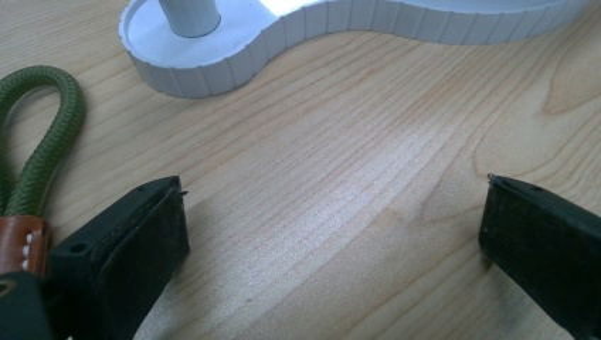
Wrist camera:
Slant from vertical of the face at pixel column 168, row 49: 88 deg
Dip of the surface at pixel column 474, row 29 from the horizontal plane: 79 deg
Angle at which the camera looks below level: 63 deg
